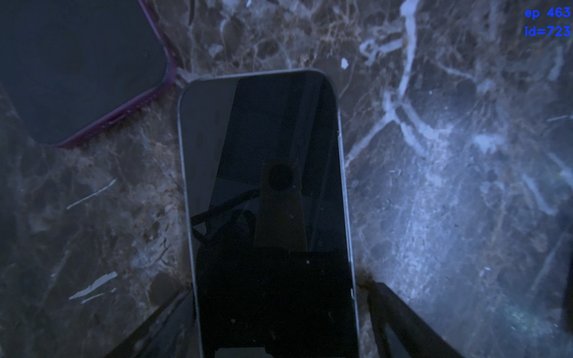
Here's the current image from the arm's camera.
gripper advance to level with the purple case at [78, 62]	3.9 centimetres
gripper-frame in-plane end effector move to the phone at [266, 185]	0.7 centimetres to the left, then 4.5 centimetres up
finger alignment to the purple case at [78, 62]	8.9 centimetres to the left, then 9.1 centimetres up
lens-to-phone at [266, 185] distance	9.0 centimetres
